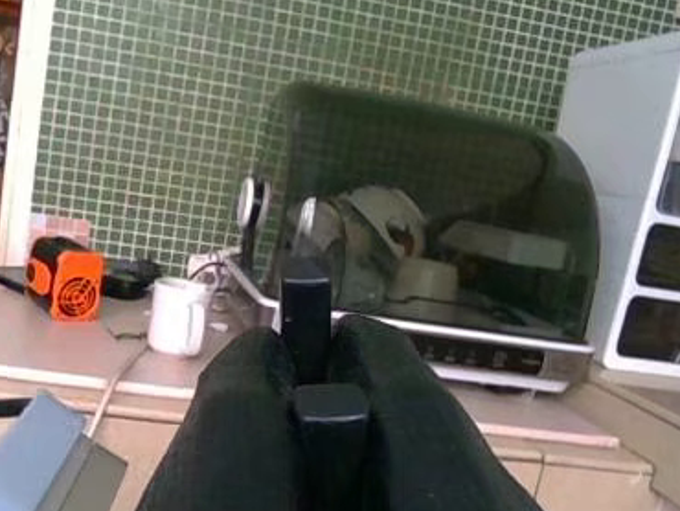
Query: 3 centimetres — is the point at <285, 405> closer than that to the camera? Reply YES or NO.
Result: NO.
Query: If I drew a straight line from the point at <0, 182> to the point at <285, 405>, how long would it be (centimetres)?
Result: About 130.6 centimetres.
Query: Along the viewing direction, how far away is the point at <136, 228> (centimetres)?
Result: About 111.0 centimetres.
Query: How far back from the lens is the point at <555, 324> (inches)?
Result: About 35.1 inches.
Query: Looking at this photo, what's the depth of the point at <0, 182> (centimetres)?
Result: About 123.3 centimetres.
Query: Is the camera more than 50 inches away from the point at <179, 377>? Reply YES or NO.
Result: NO.
